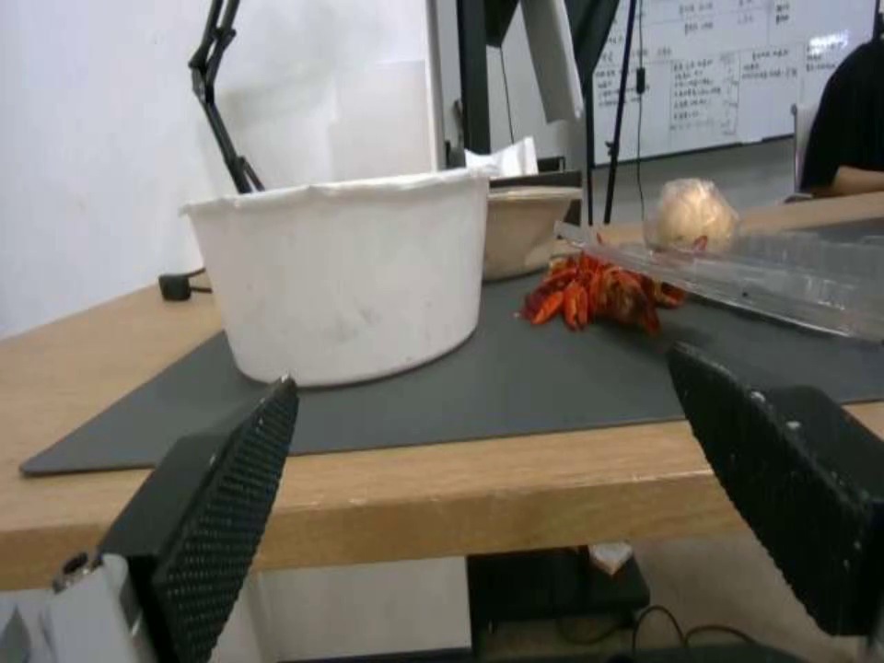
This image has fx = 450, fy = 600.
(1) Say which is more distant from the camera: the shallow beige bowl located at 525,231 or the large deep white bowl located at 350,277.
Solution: The shallow beige bowl.
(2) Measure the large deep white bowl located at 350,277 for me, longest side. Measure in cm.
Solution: 18.1 centimetres.
